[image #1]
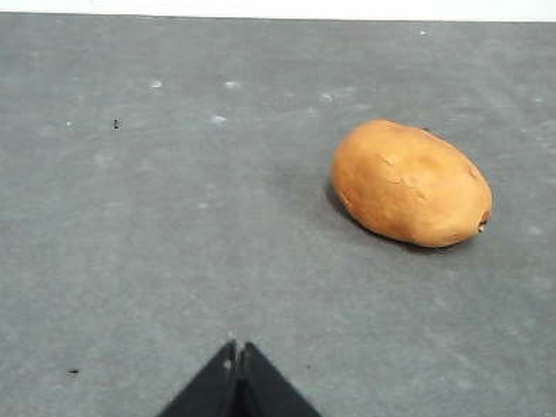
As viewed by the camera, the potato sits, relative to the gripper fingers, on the right.
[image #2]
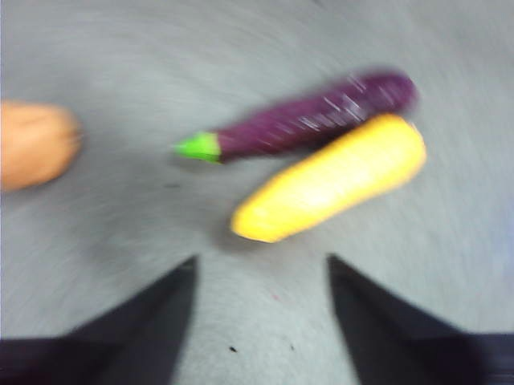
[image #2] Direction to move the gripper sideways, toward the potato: left.
